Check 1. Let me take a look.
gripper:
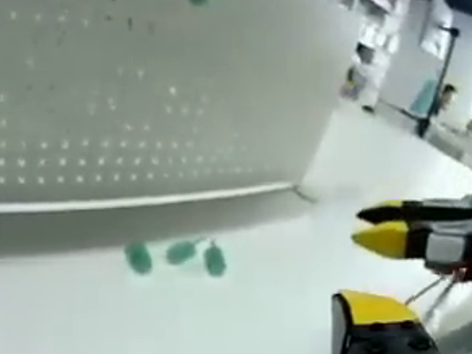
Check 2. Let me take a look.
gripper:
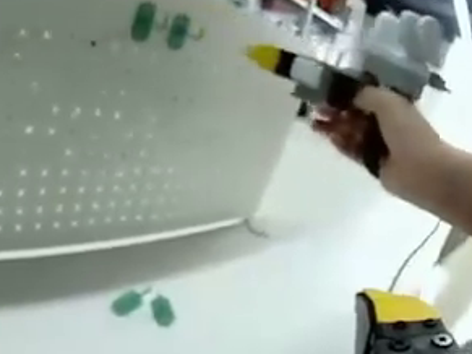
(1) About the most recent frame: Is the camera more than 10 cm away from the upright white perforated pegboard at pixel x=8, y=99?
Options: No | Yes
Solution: Yes
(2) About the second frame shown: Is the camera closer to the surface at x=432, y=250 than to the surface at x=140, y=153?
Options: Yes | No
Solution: No
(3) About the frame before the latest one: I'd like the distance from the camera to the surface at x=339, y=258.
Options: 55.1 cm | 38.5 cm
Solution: 55.1 cm
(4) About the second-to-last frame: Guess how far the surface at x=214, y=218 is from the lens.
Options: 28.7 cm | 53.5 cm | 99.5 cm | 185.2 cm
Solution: 53.5 cm
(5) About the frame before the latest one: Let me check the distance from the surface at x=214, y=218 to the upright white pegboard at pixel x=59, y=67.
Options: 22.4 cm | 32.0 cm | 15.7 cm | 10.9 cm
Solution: 32.0 cm
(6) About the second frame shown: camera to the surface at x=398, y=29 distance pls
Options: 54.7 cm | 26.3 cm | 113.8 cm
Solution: 26.3 cm
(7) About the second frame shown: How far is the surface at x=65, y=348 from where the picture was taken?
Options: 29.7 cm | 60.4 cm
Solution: 29.7 cm
